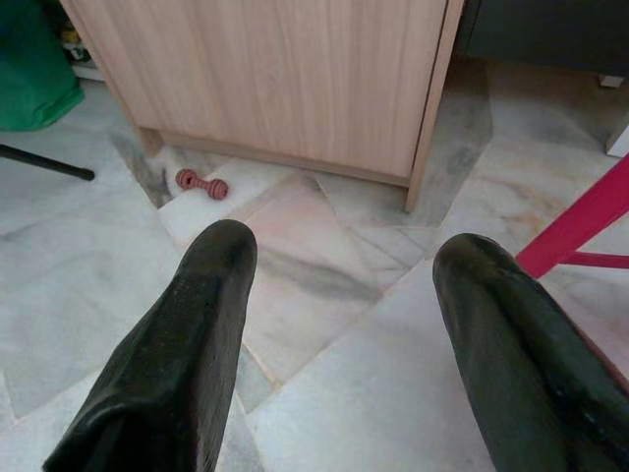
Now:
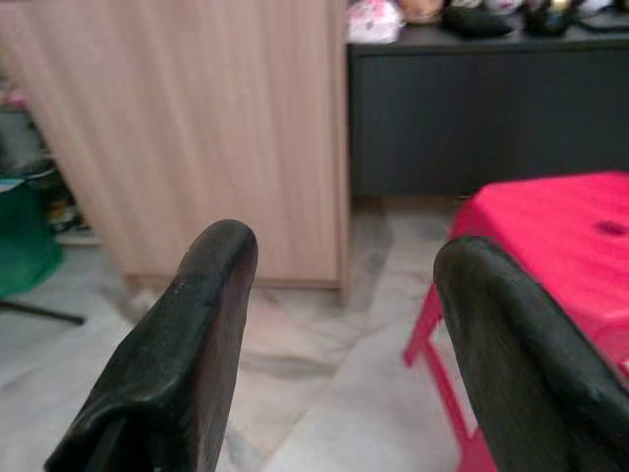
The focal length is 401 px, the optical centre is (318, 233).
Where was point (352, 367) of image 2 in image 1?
[403, 296]
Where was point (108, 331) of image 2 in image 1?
[118, 193]
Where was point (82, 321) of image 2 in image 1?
[90, 175]
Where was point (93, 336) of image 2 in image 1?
[102, 195]
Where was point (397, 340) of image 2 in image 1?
hidden
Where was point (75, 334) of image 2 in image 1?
[82, 190]
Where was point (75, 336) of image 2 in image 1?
[82, 192]
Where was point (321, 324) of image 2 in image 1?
[374, 232]
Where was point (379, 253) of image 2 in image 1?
[469, 148]
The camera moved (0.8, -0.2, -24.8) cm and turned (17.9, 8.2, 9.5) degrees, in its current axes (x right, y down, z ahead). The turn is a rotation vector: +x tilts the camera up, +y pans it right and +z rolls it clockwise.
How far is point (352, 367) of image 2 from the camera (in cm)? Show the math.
Same point in image 1: (403, 296)
Lens distortion: small
With the camera's turn undone = (403, 296) rotated by (-17.9, -8.2, -9.5) degrees = (370, 420)
Shift in y = 420 - 367 = 53 px
Pixels from centre = 420 - 233 = 187 px
Depth = (focal length * move down - pixels from centre * move ahead) / shift = (401 * (-0.2) - 187 * (-24.8)) / 53 = (-80.2 - (-4637.6)) / 53 = 4557.4 / 53 = 86.0 cm
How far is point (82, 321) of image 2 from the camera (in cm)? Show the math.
Same point in image 1: (90, 175)
Lens distortion: small
With the camera's turn undone = (90, 175) rotated by (-17.9, -8.2, -9.5) degrees = (5, 350)
Shift in x = 5 - 82 = -77 px
Pixels from centre = 5 - 318 = -313 px
Depth = (focal length * move right - pixels from centre * move ahead) / shift = (401 * 0.8 - (-313) * (-24.8)) / (-77) = (320.8 - 7762.4) / (-77) = -7441.6 / (-77) = 96.6 cm
